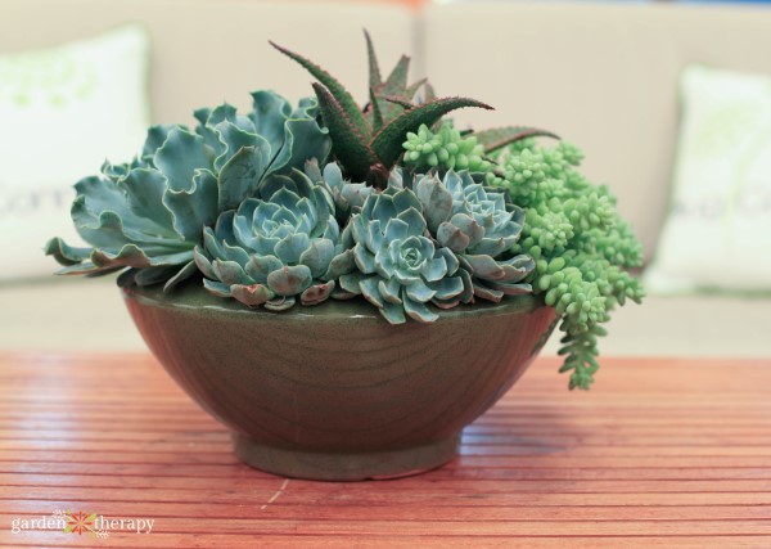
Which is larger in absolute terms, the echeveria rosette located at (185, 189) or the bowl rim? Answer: the bowl rim
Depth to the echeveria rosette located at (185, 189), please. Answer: 95.4 centimeters
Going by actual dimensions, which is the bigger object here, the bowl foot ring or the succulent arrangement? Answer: the succulent arrangement
